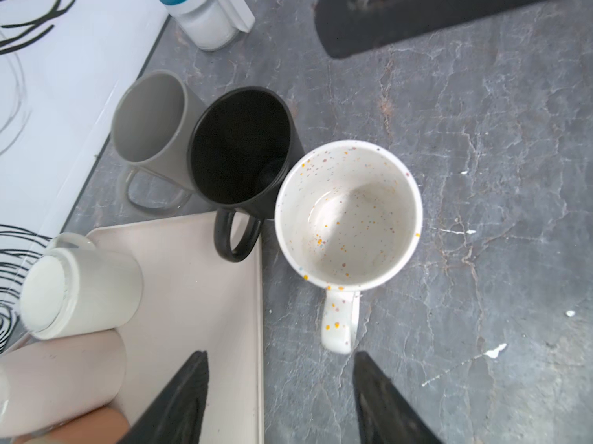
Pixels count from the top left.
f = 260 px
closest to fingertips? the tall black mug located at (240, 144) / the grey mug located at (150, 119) tall black mug
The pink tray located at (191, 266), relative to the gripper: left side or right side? left
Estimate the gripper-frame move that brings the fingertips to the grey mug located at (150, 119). left 0.118 metres, up 0.051 metres and forward 0.195 metres
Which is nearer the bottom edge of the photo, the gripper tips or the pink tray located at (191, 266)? the gripper tips
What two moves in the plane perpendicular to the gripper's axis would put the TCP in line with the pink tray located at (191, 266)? left 0.099 metres and down 0.100 metres
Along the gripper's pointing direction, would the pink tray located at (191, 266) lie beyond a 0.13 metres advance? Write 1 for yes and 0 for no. 1
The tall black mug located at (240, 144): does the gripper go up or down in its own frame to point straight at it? up
